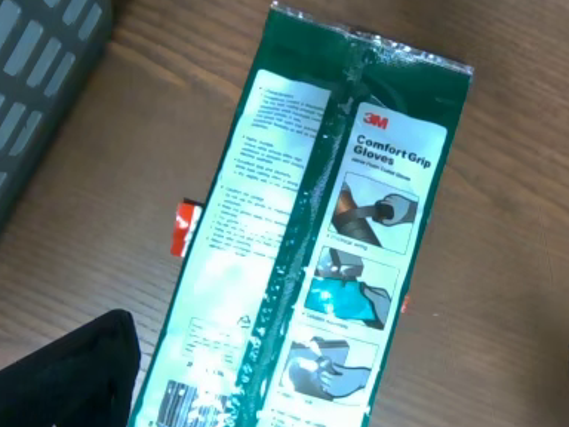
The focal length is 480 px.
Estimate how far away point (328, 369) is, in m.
0.286
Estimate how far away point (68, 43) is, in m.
0.271
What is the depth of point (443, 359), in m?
0.318
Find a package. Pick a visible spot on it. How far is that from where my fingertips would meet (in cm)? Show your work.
Where the fingertips would meet: pixel (347, 339), depth ~ 9.5 cm
Package: pixel (270, 355), depth ~ 28.5 cm
Ahead = object depth - fingertip depth = 28.5 - 9.5 = 19.0 cm
Right of the fingertips ~ -4.8 cm
Down from the fingertips ~ 7.7 cm
Straight-line distance = sqrt(ahead**2 + right**2 + down**2) = sqrt(19.0**2 + (-4.8)**2 + 7.7**2) = 21.1 cm
